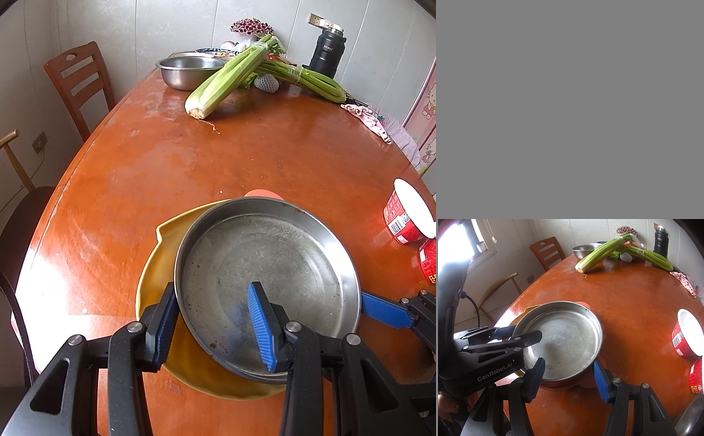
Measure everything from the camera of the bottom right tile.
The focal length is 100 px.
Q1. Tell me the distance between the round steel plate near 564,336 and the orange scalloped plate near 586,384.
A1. Best guess: 0.083 m.

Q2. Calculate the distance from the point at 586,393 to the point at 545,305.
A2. Straight line: 0.164 m.

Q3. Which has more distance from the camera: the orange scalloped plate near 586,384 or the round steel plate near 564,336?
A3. That's the round steel plate.

